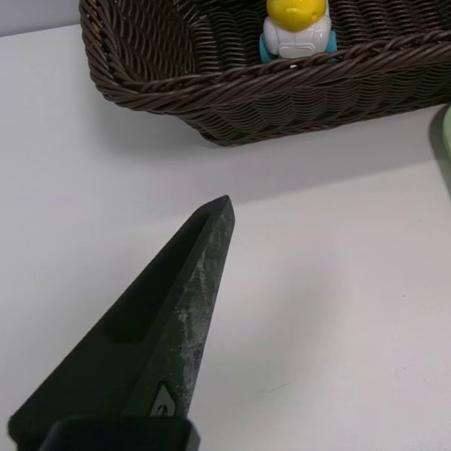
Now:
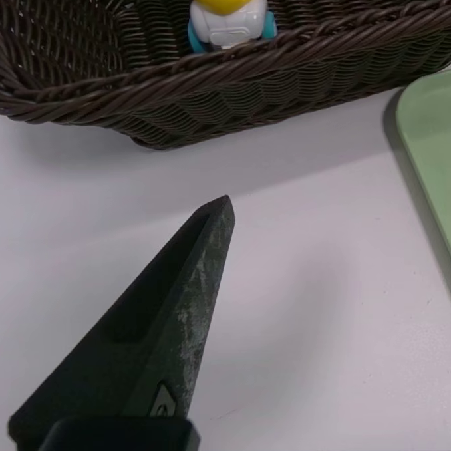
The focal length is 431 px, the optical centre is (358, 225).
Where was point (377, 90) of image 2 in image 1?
[424, 105]
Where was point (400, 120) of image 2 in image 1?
[446, 133]
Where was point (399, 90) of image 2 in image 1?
[444, 105]
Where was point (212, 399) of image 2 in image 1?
[263, 374]
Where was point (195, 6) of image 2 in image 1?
[269, 22]
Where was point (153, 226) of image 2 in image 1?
hidden
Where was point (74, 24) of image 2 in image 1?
[160, 30]
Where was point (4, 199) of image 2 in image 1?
[81, 181]
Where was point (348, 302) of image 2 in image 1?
[391, 295]
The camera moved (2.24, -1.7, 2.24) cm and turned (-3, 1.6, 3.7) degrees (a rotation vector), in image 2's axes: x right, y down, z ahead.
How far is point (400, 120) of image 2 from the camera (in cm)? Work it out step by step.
Match in image 1: (446, 133)
Lens distortion: small
Without the rotation = (446, 133) rotated by (3, -1.6, -3.7) degrees = (428, 104)
Shift in x = 428 - 400 = 28 px
Pixels from centre = 428 - 358 = 70 px
Depth = (focal length · move right - pixels from centre · move ahead) / shift = (431 · 2.24 - 70 · 2.24) / 28 = (965.44 - 156.8) / 28 = 808.64 / 28 = 28.9 cm
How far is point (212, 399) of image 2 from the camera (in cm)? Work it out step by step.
Match in image 1: (263, 374)
Lens distortion: small
Without the rotation = (263, 374) rotated by (3, -1.6, -3.7) degrees = (261, 356)
Shift in x = 261 - 212 = 49 px
Pixels from centre = 261 - 358 = -97 px
Depth = (focal length · move right - pixels from centre · move ahead) / shift = (431 · 2.24 - (-97) · 2.24) / 49 = (965.44 - (-217.28)) / 49 = 1182.72 / 49 = 24.1 cm
